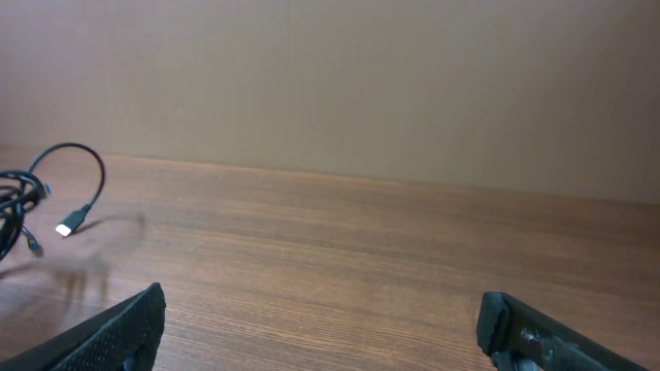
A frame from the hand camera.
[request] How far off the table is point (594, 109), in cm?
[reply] 14.7 cm
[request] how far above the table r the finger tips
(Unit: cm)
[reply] 18.6 cm
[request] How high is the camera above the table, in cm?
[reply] 25.8 cm
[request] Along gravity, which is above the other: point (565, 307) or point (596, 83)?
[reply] Point (596, 83)
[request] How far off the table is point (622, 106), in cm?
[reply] 15.3 cm
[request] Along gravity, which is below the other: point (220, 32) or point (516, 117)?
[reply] Point (516, 117)
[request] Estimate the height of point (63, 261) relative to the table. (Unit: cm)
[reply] 0.0 cm
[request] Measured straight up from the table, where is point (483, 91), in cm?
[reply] 16.7 cm
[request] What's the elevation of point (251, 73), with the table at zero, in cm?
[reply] 18.1 cm
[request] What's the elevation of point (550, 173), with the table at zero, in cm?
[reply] 3.4 cm
